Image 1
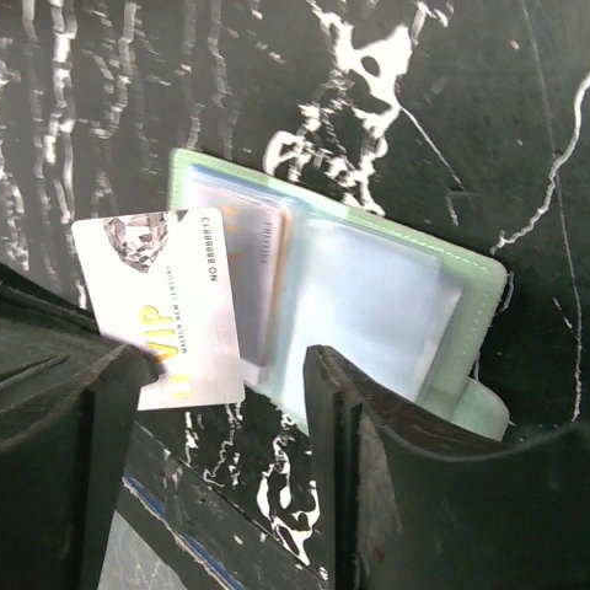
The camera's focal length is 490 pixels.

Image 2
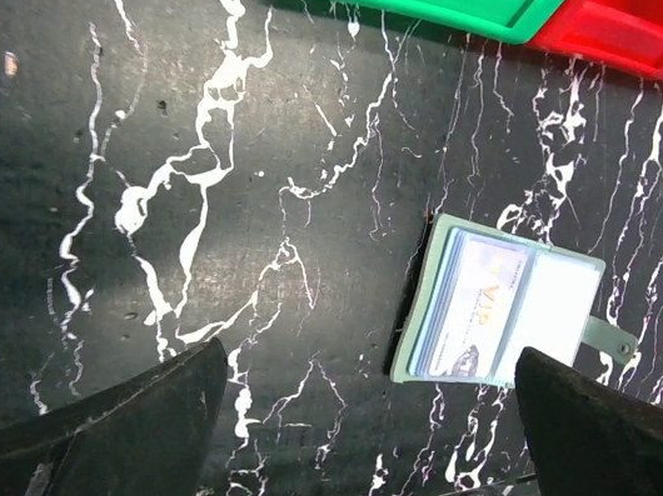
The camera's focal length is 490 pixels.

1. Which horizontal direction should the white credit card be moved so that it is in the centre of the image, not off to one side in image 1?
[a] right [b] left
a
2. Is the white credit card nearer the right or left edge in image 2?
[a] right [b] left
a
